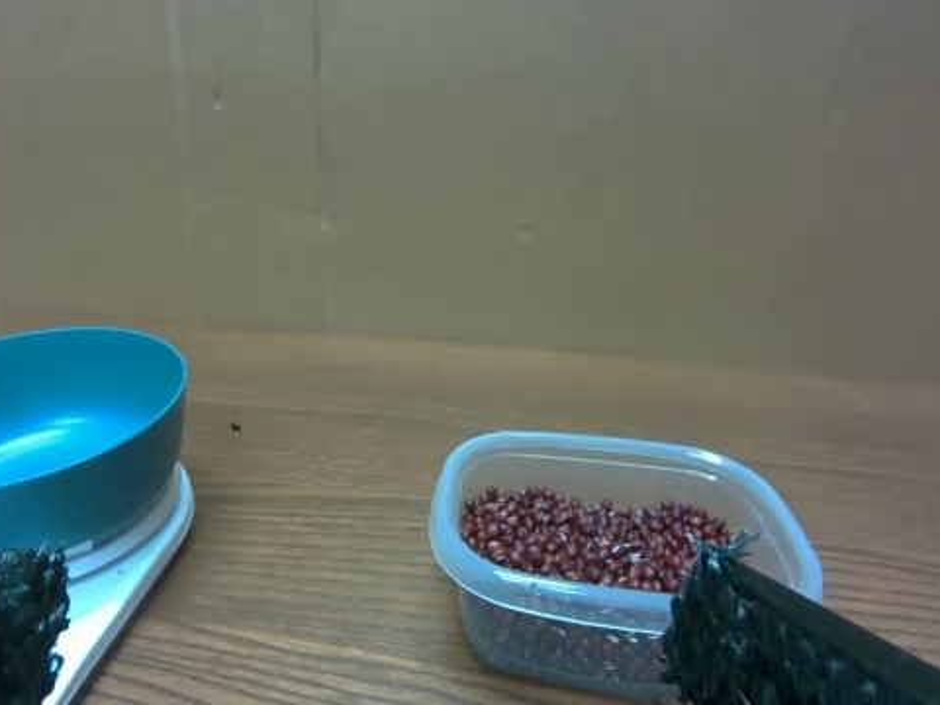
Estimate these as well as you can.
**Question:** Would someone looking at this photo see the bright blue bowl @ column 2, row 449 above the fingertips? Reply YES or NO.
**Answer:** YES

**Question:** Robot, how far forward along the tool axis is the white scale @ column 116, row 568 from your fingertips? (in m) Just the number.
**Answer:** 0.172

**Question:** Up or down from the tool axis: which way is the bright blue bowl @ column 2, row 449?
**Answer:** down

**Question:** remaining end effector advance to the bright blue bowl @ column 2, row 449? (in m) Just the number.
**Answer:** 0.246

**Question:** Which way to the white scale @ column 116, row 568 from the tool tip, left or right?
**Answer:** left

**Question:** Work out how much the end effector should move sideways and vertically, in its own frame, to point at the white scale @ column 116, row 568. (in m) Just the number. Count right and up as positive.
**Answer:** [-0.134, -0.163]

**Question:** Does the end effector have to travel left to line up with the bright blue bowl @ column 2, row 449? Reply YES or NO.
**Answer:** YES

